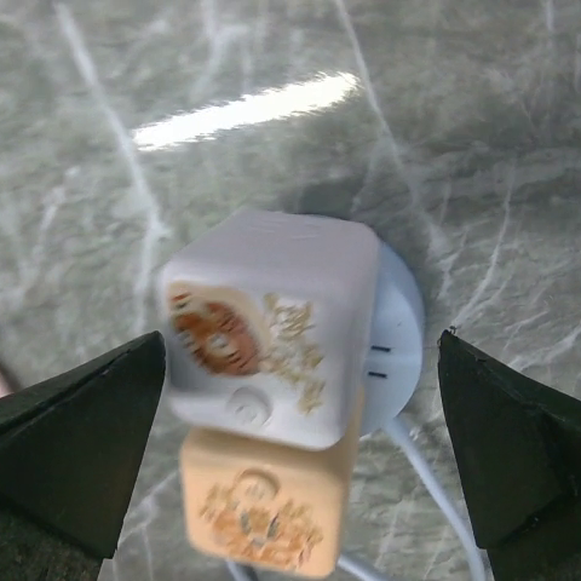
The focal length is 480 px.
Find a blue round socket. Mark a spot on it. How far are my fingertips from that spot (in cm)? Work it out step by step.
Where the fingertips would meet: pixel (298, 347), depth ≈ 14.9 cm
Blue round socket: pixel (402, 320), depth ≈ 18.4 cm
Ahead = object depth - fingertip depth = 18.4 - 14.9 = 3.5 cm
Right of the fingertips ≈ 3.9 cm
Down from the fingertips ≈ -0.6 cm
Distance = √(ahead² + right² + down²) = √(3.5² + 3.9² + (-0.6)²) = 5.3 cm
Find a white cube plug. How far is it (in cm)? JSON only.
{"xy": [271, 320], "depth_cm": 12.6}
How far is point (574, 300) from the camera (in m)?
0.195
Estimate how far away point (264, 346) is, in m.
0.129
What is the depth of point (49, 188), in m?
0.227
